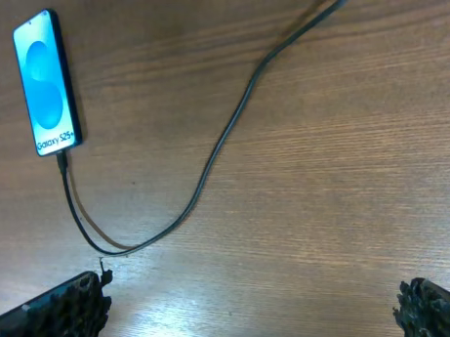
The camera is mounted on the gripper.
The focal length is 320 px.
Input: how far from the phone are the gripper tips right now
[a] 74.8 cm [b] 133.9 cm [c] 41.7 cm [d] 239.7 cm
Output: c
